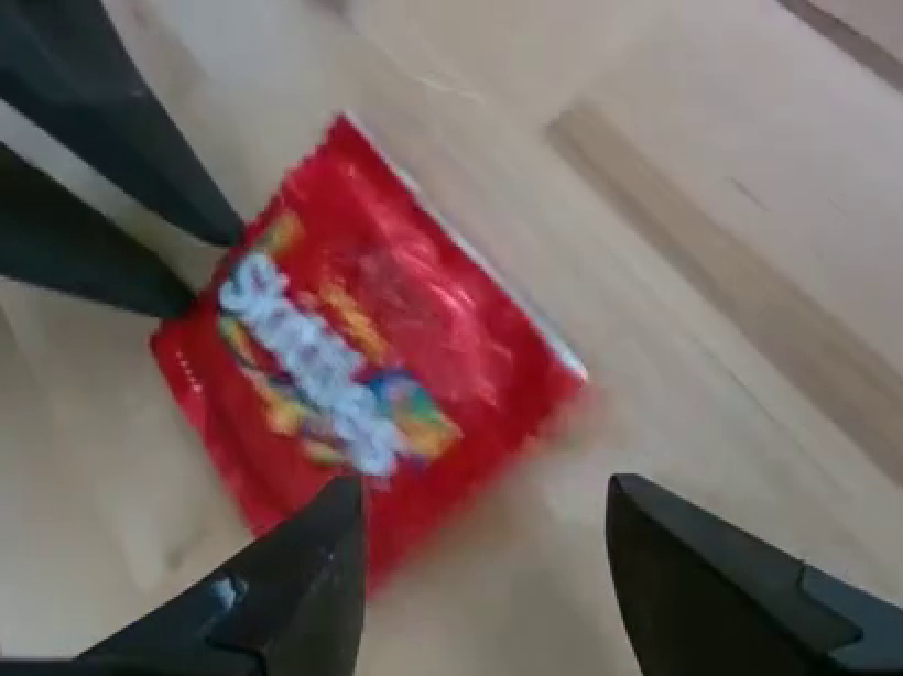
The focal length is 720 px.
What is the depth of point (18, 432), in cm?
18.7
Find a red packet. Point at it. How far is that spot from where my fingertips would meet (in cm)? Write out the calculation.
Where the fingertips would meet: at (505, 514), depth ≈ 10.9 cm
Red packet: at (355, 360), depth ≈ 14.1 cm
Ahead = object depth - fingertip depth = 14.1 - 10.9 = 3.2 cm
Right of the fingertips ≈ -2.6 cm
Down from the fingertips ≈ -2.5 cm
Total distance = √(ahead² + right² + down²) = √(3.2² + (-2.6)² + (-2.5)²) = 4.8 cm
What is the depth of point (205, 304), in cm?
15.9
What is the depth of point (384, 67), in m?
0.156
